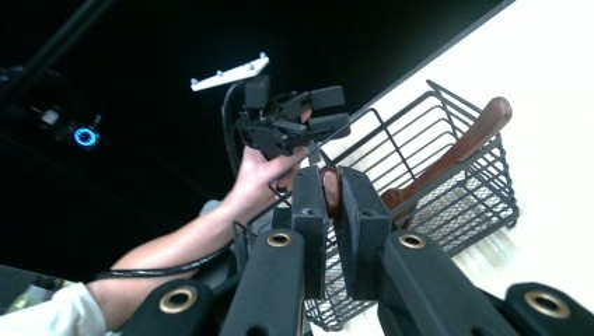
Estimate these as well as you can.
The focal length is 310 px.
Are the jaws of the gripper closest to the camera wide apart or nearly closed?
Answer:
Nearly closed
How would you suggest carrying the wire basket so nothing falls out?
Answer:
Keep it level and upright
how far is it the brown handle @ (331, 189) to pixel (339, 119)
Answer:
21.0 cm
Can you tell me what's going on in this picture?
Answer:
A black gripper in the foreground points at a black wire basket with a brown wooden utensil in it, while a person's arm reaches in with another black gripper device at the hand.
